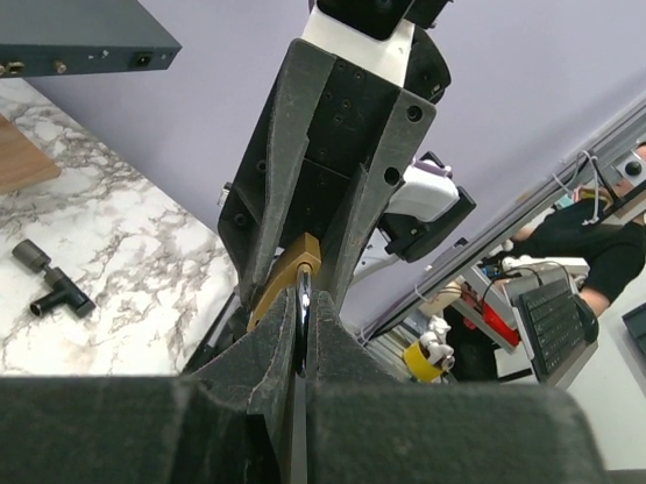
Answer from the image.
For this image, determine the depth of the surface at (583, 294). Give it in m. Around 1.378m.
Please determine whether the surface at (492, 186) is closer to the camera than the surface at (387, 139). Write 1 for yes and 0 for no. 0
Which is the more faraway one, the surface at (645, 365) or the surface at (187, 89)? My answer is the surface at (645, 365).
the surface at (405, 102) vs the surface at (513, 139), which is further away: It would be the surface at (513, 139).
